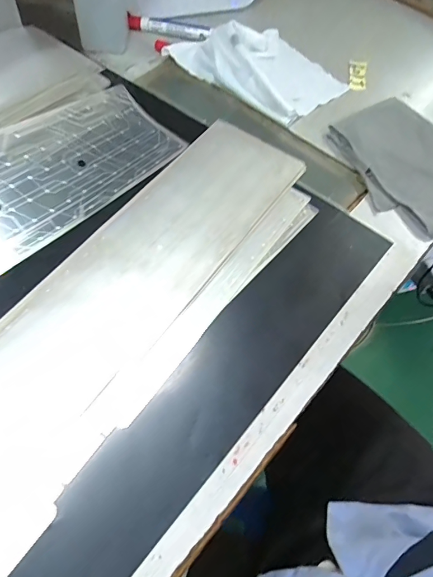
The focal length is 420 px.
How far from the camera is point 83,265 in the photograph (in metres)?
0.370

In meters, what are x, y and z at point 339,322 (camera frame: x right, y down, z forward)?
(0.105, 0.029, 0.361)

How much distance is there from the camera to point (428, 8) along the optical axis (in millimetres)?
648

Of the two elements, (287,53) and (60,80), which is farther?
(287,53)

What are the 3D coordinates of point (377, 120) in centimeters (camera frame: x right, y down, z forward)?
(18.3, -19.1, 47.9)

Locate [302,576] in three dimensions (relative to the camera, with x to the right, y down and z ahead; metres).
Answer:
(0.084, 0.281, 0.412)

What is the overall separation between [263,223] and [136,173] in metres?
0.143

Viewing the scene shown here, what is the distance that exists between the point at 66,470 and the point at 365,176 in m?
0.387

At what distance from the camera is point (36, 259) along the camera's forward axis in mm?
391

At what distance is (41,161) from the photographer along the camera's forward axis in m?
0.407

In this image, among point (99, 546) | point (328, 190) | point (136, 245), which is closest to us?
point (99, 546)

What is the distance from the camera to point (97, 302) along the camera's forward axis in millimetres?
354

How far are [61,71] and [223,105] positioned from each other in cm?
18.5

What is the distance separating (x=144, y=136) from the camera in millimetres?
459

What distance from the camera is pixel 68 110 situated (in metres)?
0.437

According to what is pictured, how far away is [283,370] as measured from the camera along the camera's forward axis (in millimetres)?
345

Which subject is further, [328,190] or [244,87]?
[244,87]

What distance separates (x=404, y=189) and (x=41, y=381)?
0.387 meters

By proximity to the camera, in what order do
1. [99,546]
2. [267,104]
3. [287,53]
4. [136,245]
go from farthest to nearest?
[287,53] → [267,104] → [136,245] → [99,546]

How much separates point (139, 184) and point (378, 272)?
0.249 meters

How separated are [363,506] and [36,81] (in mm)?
568

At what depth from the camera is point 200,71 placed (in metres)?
0.517

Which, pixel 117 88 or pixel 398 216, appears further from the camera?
pixel 117 88
